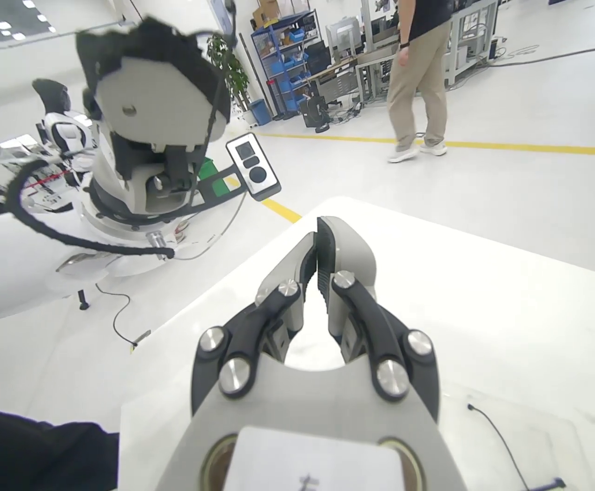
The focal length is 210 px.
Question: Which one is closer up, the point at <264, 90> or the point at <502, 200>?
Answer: I'd say the point at <502, 200>.

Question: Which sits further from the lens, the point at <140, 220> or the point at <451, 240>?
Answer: The point at <451, 240>.

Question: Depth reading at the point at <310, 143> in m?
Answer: Depth: 3.07 m.

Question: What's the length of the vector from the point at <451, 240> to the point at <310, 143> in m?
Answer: About 3.02 m apart.

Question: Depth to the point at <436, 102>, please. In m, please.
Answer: About 1.60 m.

